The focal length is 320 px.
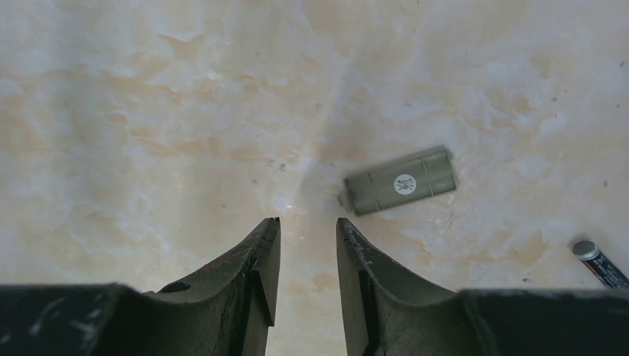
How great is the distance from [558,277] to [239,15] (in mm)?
216

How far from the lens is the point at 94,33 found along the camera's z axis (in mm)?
183

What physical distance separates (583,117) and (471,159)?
0.170 feet

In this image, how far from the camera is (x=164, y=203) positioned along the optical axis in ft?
0.66

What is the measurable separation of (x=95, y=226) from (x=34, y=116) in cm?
8.0

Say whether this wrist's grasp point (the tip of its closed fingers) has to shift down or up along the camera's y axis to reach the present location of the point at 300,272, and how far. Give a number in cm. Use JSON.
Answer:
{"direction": "down", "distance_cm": 3.5}

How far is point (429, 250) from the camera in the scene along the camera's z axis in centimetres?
17.6

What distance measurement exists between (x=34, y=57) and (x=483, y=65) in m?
0.26

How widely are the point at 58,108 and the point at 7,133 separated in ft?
0.16

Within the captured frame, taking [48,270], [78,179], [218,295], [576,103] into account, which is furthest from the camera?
[48,270]

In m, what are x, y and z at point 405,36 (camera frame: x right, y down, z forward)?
(0.044, -0.069, 0.154)

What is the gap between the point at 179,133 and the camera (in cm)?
18.8

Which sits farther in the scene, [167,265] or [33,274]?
[33,274]

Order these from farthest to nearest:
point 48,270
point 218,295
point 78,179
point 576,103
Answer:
point 48,270
point 78,179
point 576,103
point 218,295

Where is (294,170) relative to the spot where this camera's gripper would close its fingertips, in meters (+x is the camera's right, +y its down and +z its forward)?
(-0.007, -0.026, 0.031)

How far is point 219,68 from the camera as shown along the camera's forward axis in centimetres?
17.5

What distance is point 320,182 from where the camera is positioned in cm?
17.9

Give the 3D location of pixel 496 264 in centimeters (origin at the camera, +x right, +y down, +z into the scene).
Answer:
(9.8, 4.5, 17.1)

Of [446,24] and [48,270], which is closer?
[446,24]

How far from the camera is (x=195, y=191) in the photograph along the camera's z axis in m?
0.20

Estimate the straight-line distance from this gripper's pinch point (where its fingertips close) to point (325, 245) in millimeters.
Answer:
43

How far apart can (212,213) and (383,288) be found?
0.483 feet

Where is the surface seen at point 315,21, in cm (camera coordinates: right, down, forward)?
(0.0, -7.9, 16.0)

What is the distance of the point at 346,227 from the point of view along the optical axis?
0.414ft

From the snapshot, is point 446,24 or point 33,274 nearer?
point 446,24

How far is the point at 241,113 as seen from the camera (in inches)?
7.02

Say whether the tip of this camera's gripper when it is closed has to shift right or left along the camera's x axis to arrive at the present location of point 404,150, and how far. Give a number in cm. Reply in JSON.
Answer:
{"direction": "right", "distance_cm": 5.1}
